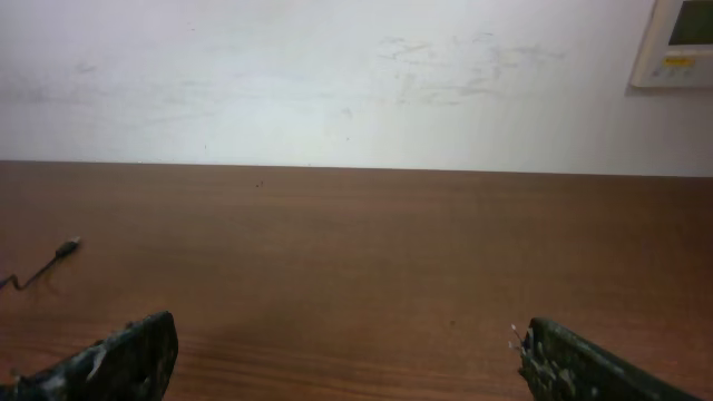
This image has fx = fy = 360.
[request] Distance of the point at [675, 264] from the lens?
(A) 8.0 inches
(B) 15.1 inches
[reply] (B)
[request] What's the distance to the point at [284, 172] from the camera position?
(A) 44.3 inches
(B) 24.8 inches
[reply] (B)
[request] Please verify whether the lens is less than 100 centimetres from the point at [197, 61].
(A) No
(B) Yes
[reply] (B)
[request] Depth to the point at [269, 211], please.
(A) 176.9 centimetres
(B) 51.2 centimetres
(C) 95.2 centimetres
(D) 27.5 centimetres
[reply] (B)
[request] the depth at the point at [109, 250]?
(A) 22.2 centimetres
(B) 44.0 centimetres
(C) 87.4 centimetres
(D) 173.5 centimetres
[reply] (B)
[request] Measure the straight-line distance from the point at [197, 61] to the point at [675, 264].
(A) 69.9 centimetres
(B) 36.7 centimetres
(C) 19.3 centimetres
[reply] (A)
